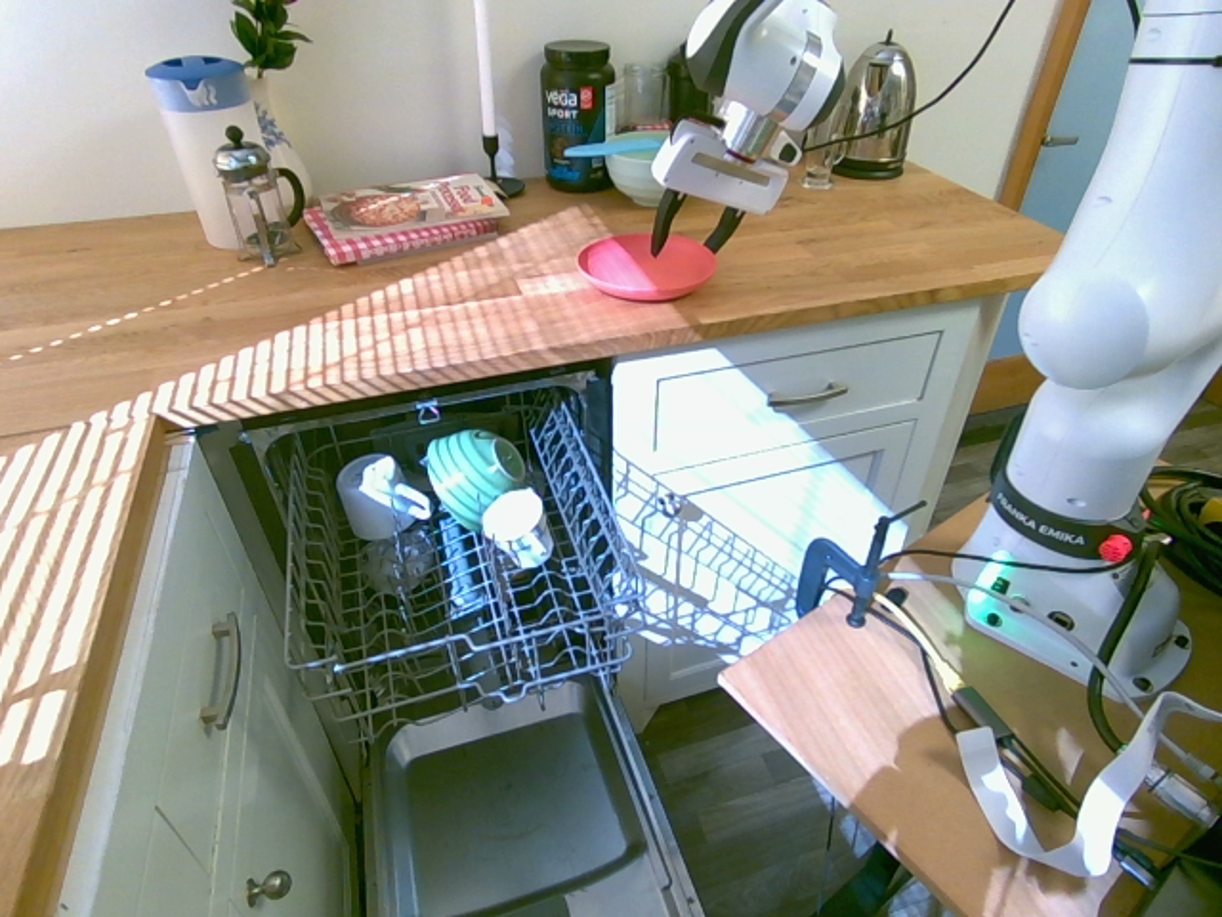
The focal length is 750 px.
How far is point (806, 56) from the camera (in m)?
0.801
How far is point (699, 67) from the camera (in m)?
0.810
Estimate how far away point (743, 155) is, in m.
0.956
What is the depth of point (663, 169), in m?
0.940
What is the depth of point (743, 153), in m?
0.954
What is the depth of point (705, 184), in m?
0.974
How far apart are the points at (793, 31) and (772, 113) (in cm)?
8.2
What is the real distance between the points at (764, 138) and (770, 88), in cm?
12.0
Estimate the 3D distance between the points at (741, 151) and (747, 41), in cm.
17.8
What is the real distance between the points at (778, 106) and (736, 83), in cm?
5.5
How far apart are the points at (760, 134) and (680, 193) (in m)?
0.120
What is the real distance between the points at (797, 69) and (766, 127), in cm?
11.8
